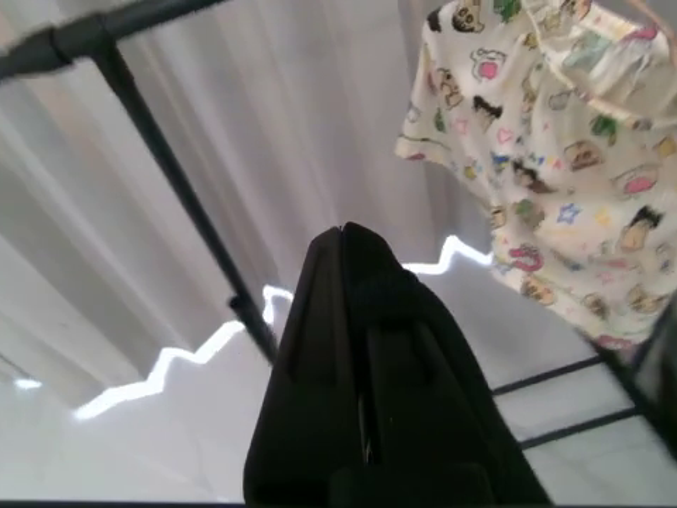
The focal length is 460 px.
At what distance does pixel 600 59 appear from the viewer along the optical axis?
0.491 m

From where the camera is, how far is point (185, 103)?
76.4 centimetres

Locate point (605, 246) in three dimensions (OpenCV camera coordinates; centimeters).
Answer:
(35.2, -1.0, 63.0)

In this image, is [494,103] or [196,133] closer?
[494,103]

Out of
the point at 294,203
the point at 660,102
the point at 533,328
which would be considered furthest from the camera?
the point at 533,328

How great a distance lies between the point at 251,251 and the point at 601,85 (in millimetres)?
748

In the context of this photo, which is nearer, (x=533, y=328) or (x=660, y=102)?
(x=660, y=102)

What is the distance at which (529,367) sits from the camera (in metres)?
1.284

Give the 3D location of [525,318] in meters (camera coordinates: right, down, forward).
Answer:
(0.533, 0.185, 1.352)

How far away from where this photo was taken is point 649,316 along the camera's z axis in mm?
662

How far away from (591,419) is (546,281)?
64.6 cm

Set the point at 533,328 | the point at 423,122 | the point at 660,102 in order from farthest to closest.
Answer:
the point at 533,328
the point at 423,122
the point at 660,102

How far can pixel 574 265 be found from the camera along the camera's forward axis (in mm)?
705

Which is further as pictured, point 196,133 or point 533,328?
point 533,328

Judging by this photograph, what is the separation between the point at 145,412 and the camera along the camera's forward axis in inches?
53.71

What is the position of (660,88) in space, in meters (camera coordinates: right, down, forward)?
(0.322, -0.166, 0.482)

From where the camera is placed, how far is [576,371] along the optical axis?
125.6 centimetres

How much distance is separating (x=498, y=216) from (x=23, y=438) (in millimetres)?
1557

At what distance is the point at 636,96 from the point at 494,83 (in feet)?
0.469

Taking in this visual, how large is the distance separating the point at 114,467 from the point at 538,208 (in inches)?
52.18

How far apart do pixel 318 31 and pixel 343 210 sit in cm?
37.9

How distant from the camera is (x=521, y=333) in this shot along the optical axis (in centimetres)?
133.0

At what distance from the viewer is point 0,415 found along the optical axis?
1.435m
